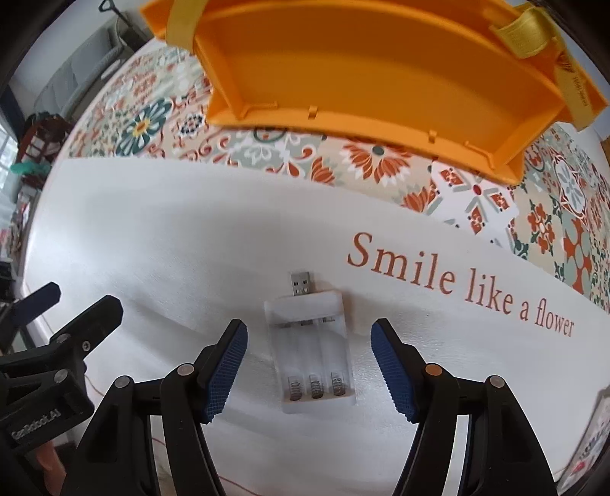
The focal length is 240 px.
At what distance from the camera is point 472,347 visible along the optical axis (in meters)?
0.135

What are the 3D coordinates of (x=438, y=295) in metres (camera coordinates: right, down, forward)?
(0.089, 0.023, 0.144)

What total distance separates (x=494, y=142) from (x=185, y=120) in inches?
11.45

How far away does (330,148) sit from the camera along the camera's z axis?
0.169 metres

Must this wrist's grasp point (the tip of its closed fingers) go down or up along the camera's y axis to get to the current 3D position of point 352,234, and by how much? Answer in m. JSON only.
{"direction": "up", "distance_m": 0.056}

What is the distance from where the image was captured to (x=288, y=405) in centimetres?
12.7

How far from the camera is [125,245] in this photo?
172 millimetres

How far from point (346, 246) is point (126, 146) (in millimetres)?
284

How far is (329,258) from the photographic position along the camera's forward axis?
0.155 meters

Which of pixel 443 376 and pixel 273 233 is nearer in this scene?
pixel 443 376

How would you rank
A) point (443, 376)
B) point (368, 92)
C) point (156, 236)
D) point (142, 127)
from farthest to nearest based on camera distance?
point (142, 127) → point (156, 236) → point (368, 92) → point (443, 376)

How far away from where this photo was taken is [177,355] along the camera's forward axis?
5.96 inches

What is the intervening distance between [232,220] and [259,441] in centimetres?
16.8

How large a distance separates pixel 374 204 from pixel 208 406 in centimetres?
15.3

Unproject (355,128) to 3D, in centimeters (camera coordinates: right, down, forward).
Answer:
(3.5, -10.0, 15.3)

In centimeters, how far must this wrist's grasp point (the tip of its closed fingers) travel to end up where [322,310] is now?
1.3

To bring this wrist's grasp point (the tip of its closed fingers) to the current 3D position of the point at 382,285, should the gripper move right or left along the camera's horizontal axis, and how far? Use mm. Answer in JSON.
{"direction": "right", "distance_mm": 47}

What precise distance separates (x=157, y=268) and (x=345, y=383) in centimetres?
16.6

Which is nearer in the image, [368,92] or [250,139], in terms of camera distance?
[368,92]

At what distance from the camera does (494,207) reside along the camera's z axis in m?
0.150

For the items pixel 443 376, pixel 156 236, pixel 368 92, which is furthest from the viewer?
pixel 156 236

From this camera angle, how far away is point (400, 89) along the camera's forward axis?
115 mm

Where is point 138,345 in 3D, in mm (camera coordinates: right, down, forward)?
(-147, 71, 155)

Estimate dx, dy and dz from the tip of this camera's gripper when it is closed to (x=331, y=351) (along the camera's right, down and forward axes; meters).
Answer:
(0.013, 0.018, 0.009)

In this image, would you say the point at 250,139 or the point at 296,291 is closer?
the point at 296,291

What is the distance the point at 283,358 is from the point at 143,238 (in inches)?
6.21

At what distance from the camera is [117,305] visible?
0.099 meters
